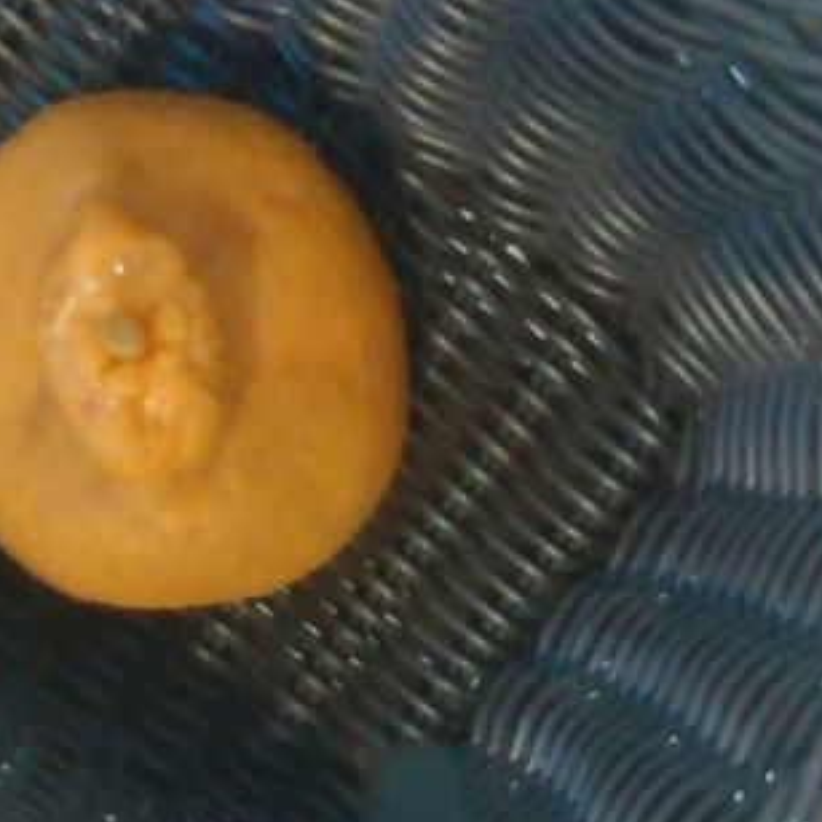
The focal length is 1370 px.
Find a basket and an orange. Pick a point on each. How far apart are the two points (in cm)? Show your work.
Basket: at (676, 660), depth ~ 26.8 cm
Orange: at (164, 346), depth ~ 23.9 cm
Gap across the image ~ 11.4 cm
Depth gap = 26.8 - 23.9 = 2.9 cm
Distance = sqrt(gap across the image**2 + depth gap**2) = sqrt(11.4**2 + 2.9**2) = 11.8 cm
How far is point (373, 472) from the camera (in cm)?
27.5
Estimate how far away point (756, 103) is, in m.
0.238
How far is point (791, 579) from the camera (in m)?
0.251
